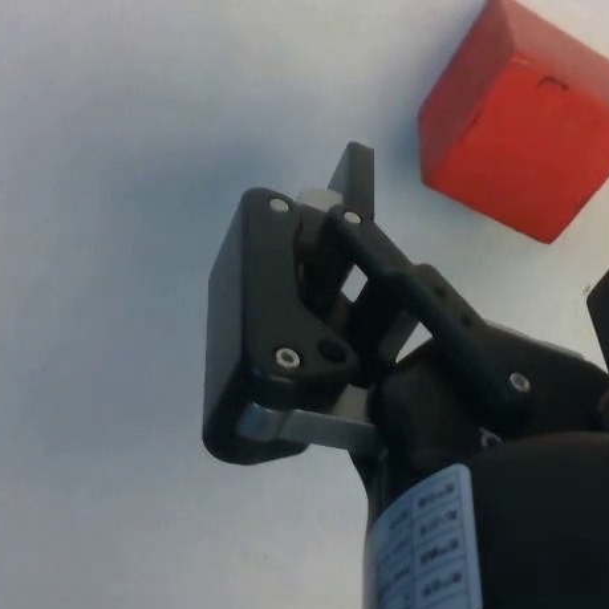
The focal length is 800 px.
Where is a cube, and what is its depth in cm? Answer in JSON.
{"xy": [531, 120], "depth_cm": 23.4}
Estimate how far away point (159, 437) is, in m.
0.396
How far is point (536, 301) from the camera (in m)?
0.346
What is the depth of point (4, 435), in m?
0.393
